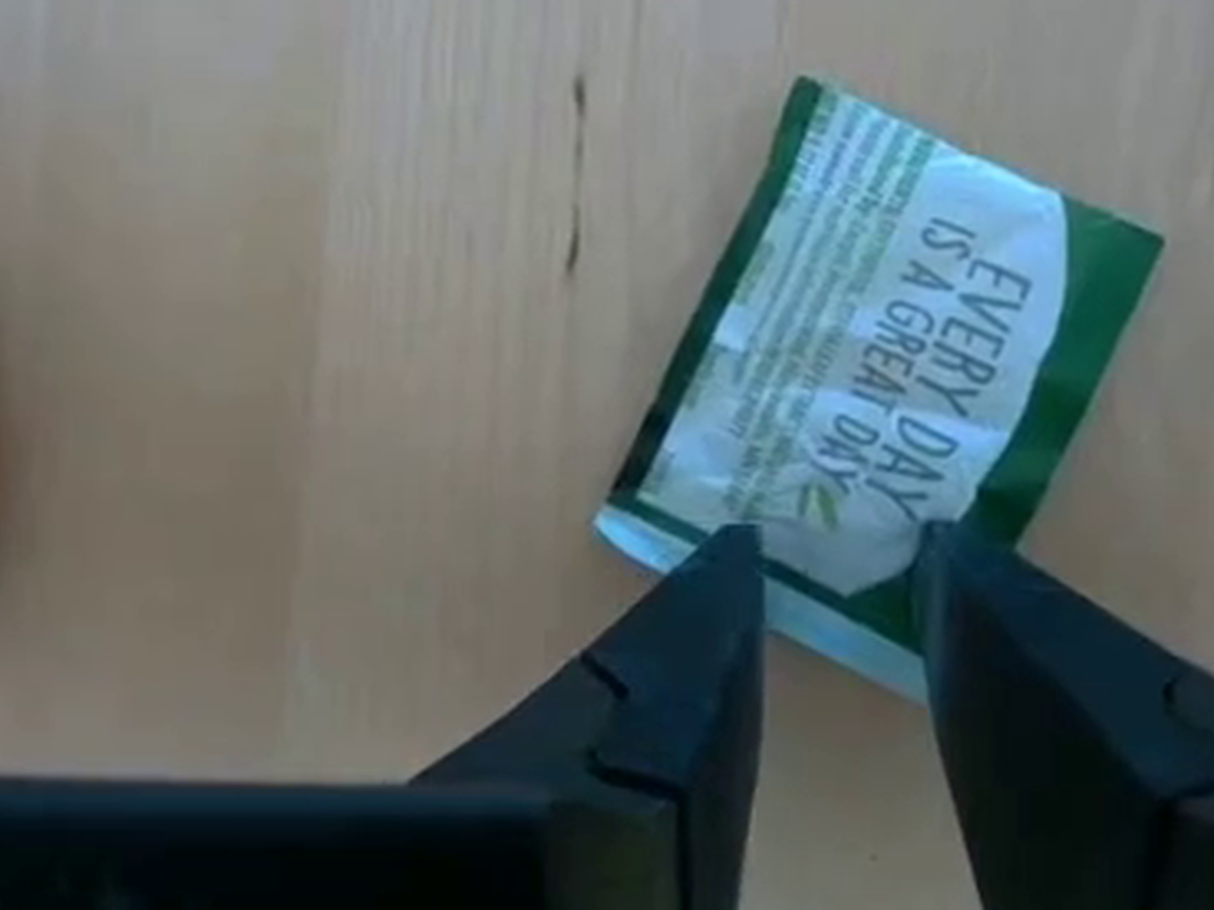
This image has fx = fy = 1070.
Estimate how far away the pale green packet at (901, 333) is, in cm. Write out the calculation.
True size ≈ 4.5 cm
Edge pixels: (771, 618), (981, 160)
Size in the image = sqrt((981 - 771)^2 + (618 - 160)^2) = 504 px
Distance = focal length * true size / size in the image = 1070 * 4.5 / 504 = 9.6 cm
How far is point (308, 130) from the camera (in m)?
0.102
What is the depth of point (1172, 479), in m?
0.096
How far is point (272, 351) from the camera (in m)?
0.102
